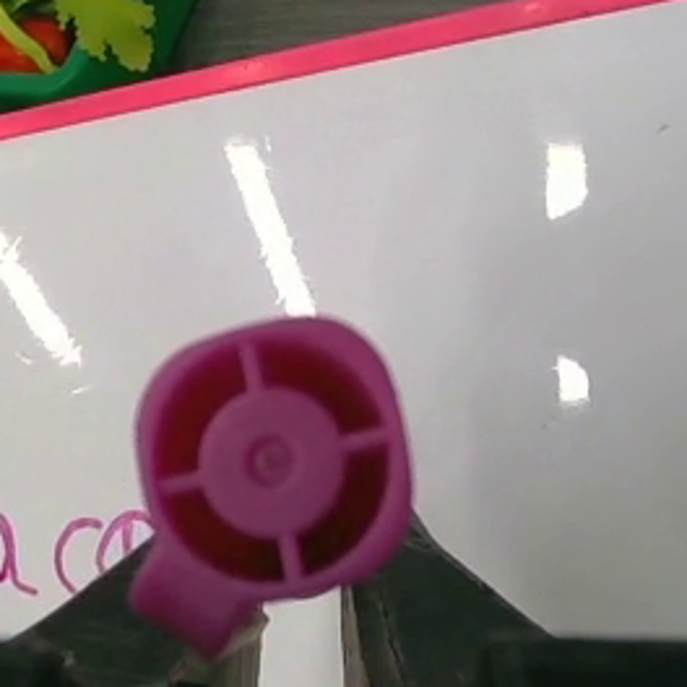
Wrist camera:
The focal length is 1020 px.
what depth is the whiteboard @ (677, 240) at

That's 0.191m.

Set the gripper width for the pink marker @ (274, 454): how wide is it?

It's about 0.017m across.

